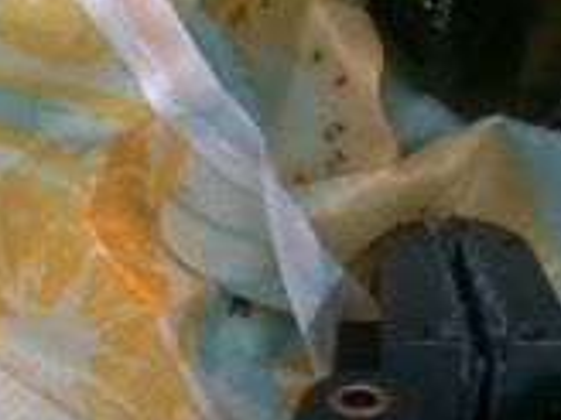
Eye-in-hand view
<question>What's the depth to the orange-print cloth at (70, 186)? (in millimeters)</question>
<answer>Depth: 97 mm.</answer>
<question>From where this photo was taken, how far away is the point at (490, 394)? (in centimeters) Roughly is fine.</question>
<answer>Looks like 7 cm.</answer>
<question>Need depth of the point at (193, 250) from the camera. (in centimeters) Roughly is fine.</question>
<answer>Depth: 10 cm.</answer>
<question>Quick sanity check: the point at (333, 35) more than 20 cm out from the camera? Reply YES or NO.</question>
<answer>NO</answer>
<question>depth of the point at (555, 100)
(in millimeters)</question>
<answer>Looks like 106 mm.</answer>
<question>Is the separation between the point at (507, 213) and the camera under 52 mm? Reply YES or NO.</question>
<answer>NO</answer>
